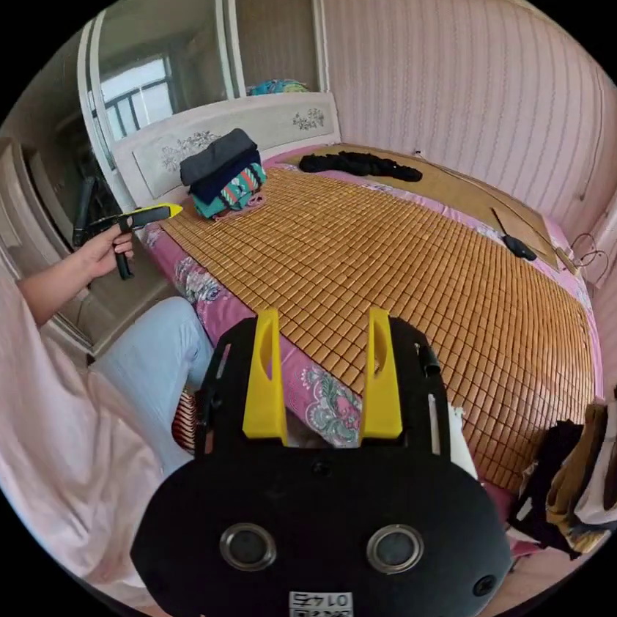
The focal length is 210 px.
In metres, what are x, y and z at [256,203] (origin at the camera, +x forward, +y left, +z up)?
(0.856, 0.241, 0.475)

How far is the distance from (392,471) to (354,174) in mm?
1343

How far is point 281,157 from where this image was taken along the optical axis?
1362 millimetres

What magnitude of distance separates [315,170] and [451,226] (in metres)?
0.88

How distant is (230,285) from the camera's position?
1.907ft

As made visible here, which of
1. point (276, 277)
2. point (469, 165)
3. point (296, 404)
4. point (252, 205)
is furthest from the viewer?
point (469, 165)

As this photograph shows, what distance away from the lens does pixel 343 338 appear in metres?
0.45

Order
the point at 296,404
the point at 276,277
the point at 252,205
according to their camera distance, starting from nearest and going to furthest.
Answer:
the point at 296,404 < the point at 276,277 < the point at 252,205

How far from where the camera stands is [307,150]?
1.45m

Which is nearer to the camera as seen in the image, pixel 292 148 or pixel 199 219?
pixel 199 219

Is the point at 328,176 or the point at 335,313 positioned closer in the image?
the point at 335,313

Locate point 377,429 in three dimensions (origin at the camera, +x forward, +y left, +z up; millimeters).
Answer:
(57, -22, -39)

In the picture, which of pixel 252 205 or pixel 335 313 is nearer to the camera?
pixel 335 313

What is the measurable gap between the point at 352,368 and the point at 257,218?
0.71m

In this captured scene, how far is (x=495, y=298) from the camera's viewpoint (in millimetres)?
463

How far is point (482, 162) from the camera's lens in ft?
3.33

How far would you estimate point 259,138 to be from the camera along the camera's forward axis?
3.975 ft

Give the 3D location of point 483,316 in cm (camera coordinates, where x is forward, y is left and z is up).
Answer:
(43.6, -47.5, -2.2)

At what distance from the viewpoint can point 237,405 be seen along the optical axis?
6.8cm

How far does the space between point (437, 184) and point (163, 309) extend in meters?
1.51

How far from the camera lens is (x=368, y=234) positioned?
0.68 metres

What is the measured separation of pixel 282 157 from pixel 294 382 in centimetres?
166.5

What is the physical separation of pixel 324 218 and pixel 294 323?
481 millimetres
